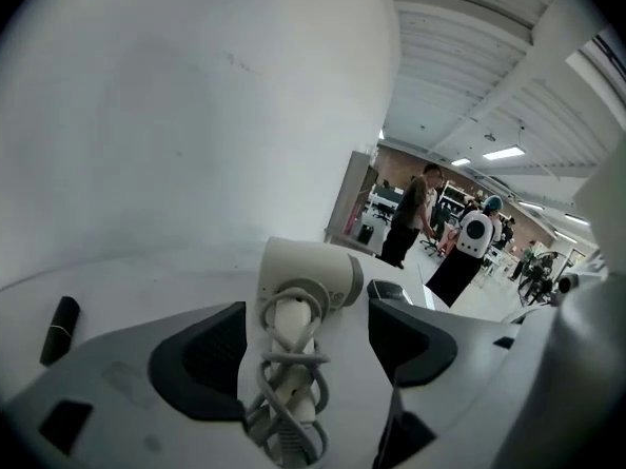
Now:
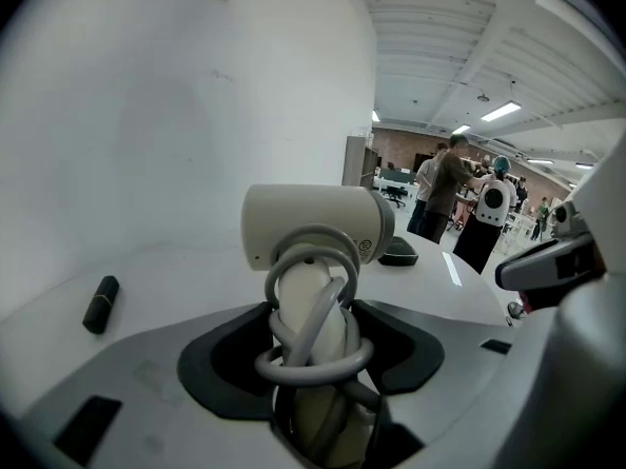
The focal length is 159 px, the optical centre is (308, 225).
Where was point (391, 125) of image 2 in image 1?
[394, 145]
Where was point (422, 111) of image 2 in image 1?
[427, 137]
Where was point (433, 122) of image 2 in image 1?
[435, 150]
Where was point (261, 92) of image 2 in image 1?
[278, 89]
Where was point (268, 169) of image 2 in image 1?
[267, 175]
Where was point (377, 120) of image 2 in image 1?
[382, 138]
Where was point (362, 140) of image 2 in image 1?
[366, 158]
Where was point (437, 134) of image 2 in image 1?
[437, 162]
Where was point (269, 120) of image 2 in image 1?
[279, 122]
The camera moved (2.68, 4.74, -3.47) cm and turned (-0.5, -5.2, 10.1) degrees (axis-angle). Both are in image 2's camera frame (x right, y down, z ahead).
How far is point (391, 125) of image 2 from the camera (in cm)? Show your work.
In image 1: (394, 145)
Lens distortion: too large to triangulate
Depth by eye ≈ 377.5 cm
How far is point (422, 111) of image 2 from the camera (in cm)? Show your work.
In image 1: (427, 137)
Lens distortion: too large to triangulate
Depth by eye ≈ 296.5 cm
